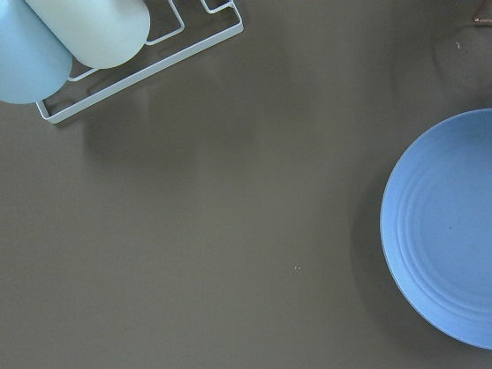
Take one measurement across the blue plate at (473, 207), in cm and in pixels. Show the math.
Physical size ≈ 22.0 cm
Edge pixels: (473, 111), (473, 344)
Size in the image = 344 − 111 = 233 px
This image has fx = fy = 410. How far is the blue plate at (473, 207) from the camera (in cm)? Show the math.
Depth = focal length × physical size / size in the image = 410 × 22.0 / 233 = 38.7 cm
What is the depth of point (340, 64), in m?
0.432
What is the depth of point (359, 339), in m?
0.400
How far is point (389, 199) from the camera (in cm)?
39.7
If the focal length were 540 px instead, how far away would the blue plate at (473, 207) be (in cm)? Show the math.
Depth = focal length × physical size / size in the image = 540 × 22.0 / 233 = 51.0 cm
